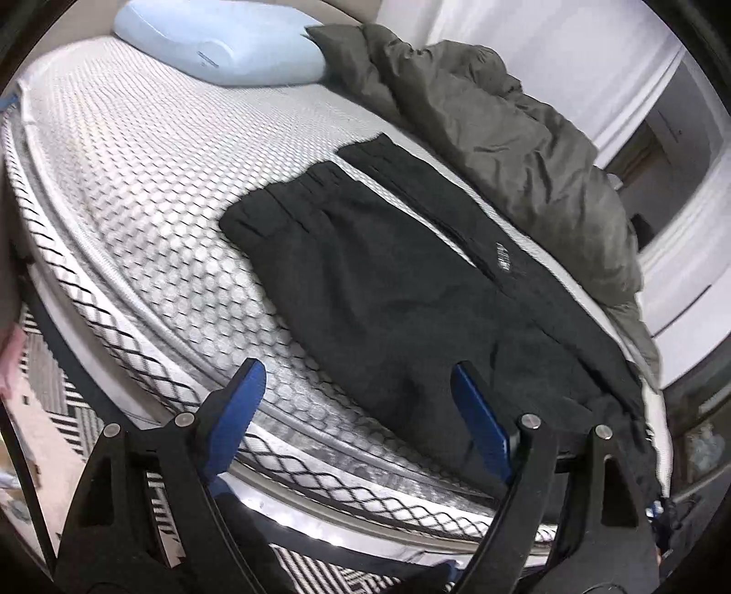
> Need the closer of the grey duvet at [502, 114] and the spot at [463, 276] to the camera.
the spot at [463, 276]
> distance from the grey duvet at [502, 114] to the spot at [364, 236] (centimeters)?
66.4 centimeters
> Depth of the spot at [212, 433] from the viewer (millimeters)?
66 millimeters
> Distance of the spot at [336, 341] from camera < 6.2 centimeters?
no
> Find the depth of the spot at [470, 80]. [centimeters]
60.7 centimeters
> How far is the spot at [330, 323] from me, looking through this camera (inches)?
5.9 inches
